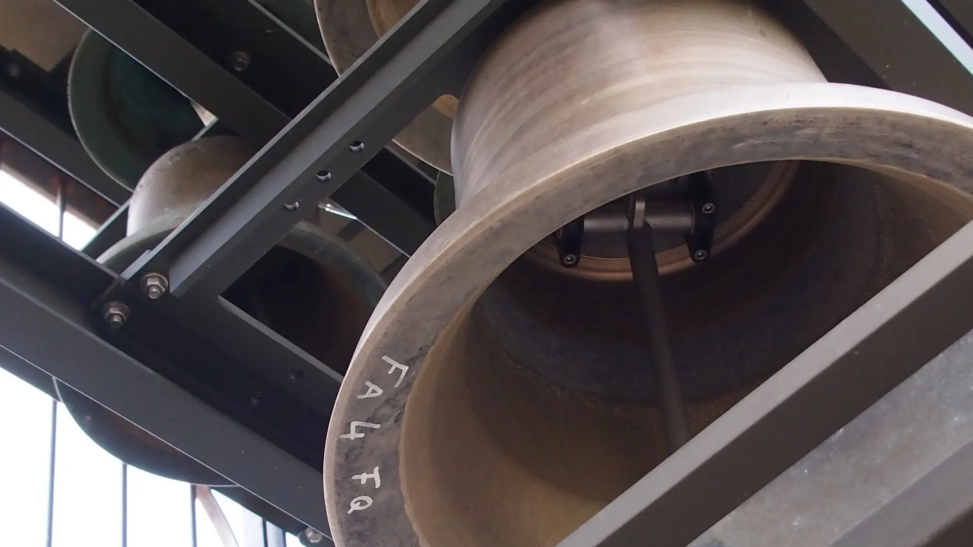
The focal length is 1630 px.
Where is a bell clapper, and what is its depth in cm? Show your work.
Position in the image: (649, 275)
Edge pixels: (643, 192), (672, 451)
Apparent size = √((672 − 643)² + (451 − 192)²) = 261 px
Real size ≈ 27.1 cm
Depth = focal length × real size / apparent size = 1630 × 27.1 / 261 = 169.2 cm
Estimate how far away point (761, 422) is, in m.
1.260
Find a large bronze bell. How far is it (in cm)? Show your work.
Position in the image: (267, 292)
Edge pixels: (127, 461), (303, 222)
Apparent size = √((303 − 127)² + (461 − 222)²) = 297 px
Real size ≈ 40.9 cm
Depth = focal length × real size / apparent size = 1630 × 40.9 / 297 = 224.5 cm
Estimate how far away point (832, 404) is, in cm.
125.9
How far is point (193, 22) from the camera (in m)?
2.251
